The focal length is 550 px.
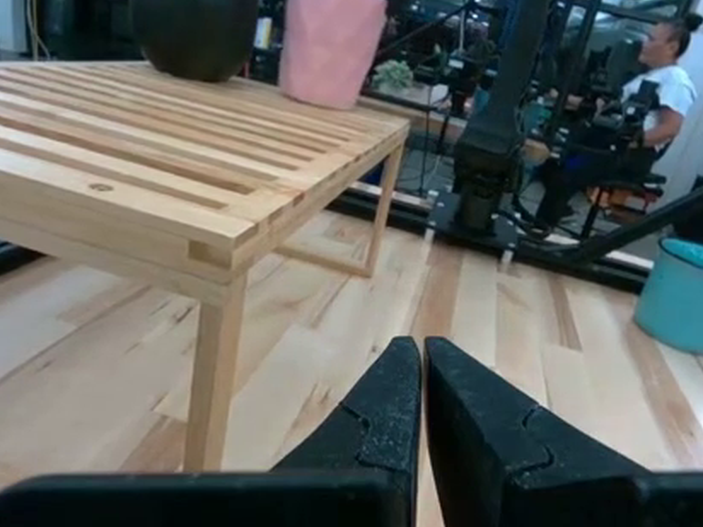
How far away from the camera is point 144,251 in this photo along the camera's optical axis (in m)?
0.208

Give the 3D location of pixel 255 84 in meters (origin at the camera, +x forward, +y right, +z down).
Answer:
(0.541, -0.093, -0.174)

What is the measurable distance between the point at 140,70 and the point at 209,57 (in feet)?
0.211

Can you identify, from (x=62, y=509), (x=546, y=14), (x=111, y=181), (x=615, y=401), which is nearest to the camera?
(x=62, y=509)

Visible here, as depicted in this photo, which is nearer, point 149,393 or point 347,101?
point 149,393

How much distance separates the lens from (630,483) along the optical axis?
0.122 ft

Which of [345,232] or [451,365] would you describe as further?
[345,232]

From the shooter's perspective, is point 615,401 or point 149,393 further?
point 615,401

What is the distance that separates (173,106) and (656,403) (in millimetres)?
458

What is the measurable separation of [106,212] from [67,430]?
184 mm

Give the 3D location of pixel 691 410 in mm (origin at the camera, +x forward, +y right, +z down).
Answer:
(472, 300, 129)

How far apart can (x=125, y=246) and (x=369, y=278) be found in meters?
0.398

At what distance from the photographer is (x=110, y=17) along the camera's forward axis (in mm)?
4162

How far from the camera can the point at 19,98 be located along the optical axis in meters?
0.324

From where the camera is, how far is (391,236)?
0.733 m

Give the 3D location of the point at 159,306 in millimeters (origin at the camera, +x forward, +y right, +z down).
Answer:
(480, -165, 37)

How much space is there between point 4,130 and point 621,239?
67.6cm

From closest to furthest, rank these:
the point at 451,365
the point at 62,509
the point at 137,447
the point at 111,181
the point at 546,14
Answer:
the point at 62,509, the point at 451,365, the point at 111,181, the point at 137,447, the point at 546,14

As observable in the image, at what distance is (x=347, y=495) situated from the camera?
0.115 ft

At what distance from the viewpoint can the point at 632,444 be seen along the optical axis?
406 mm

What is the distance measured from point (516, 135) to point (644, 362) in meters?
0.310

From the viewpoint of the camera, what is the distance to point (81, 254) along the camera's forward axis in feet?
0.720

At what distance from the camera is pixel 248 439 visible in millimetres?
341
